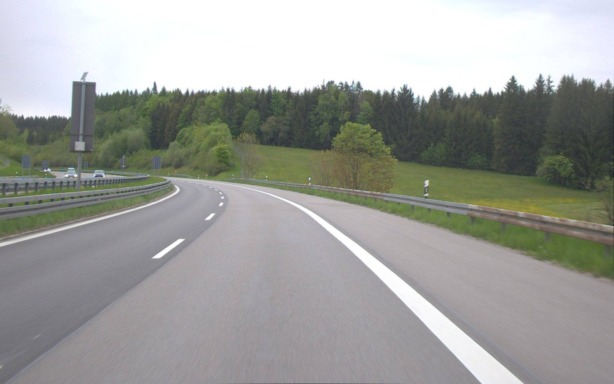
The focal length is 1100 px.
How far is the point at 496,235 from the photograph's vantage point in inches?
1037

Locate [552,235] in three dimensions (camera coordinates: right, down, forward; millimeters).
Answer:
(4961, 940, 21986)

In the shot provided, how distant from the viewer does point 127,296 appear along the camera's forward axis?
45.0ft

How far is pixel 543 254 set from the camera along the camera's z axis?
20.2 m

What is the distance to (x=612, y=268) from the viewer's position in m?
16.9

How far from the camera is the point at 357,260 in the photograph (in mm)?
19543

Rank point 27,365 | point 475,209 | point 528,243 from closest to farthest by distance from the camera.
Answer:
point 27,365 → point 528,243 → point 475,209

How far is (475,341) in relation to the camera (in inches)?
394

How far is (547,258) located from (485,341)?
1029 cm

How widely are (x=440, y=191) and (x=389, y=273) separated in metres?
21.6

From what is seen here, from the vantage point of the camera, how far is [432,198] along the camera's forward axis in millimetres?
38561

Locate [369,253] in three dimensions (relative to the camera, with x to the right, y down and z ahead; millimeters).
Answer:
(1234, 1241, 20902)

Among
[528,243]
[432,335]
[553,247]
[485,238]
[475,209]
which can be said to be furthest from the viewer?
[475,209]

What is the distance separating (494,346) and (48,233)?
20.2m

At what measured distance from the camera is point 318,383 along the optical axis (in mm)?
7995

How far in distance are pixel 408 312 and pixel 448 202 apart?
23476 mm

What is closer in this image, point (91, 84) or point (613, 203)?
point (613, 203)

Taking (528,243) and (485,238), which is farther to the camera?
(485,238)

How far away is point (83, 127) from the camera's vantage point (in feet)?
163

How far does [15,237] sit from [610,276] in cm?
1495

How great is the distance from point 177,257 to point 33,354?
406 inches

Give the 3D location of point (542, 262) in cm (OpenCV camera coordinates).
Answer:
(413, 128, 1907)

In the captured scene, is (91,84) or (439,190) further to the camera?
(91,84)
